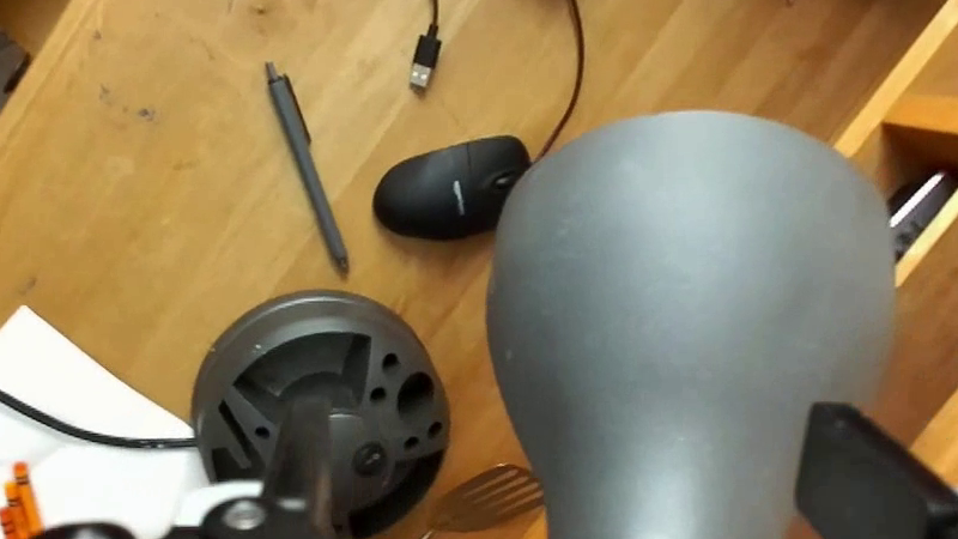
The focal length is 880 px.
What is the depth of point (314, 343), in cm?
54.2
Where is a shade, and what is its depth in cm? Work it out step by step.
Location: (691, 285)
Endpoints: (495, 371), (880, 371)
Span in pixels = 880 - 495 = 385 px
Actual span: about 10.5 cm
Depth = focal length * actual span / span in pixels = 880 * 10.5 / 385 = 24.0 cm
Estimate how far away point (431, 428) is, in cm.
57.4
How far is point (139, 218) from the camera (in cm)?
54.3
